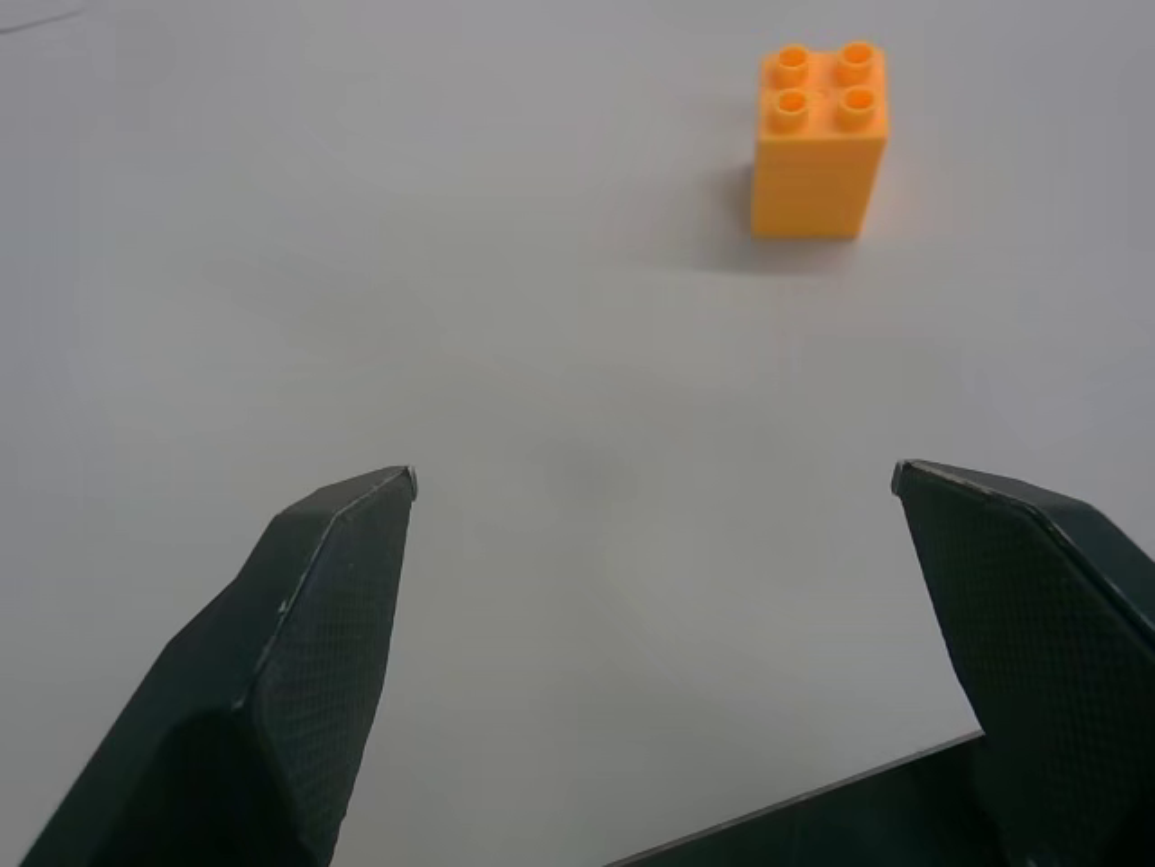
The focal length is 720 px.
I'm curious how long the orange-yellow cube is. Tell me briefly.
Probably 4.6 cm.
Looking at the orange-yellow cube, how wide is it? Tell me briefly.
About 3.1 cm, judging by the image.
Please tell me the depth of the orange-yellow cube as seen from the camera. Tell me briefly.
Approximately 17.1 cm.
